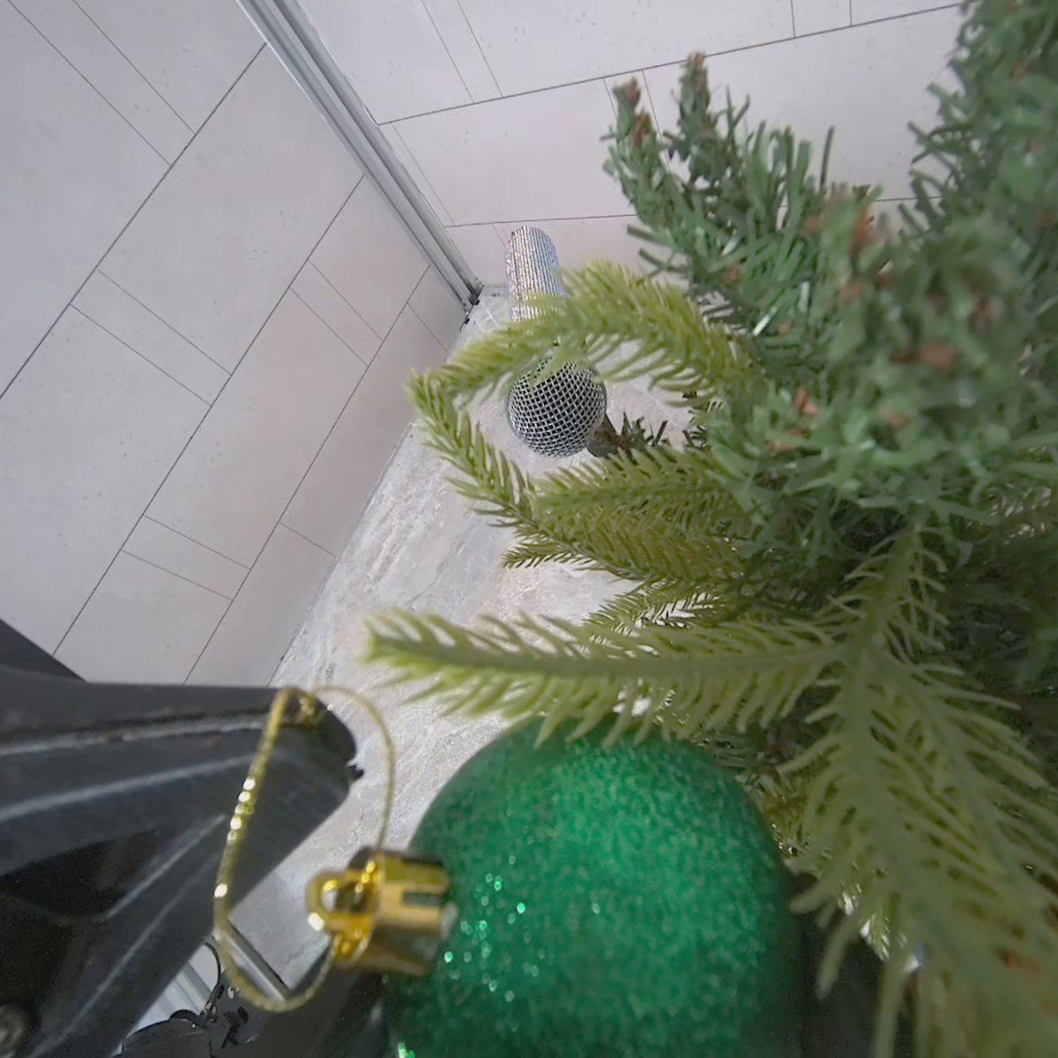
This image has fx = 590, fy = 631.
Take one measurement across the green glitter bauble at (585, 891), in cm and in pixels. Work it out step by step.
True size ≈ 4.2 cm
Edges: (450, 891), (789, 891)
Apparent size = 789 - 450 = 339 px
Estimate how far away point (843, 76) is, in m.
0.406
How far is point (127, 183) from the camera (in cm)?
50.4
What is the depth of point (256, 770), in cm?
8.1
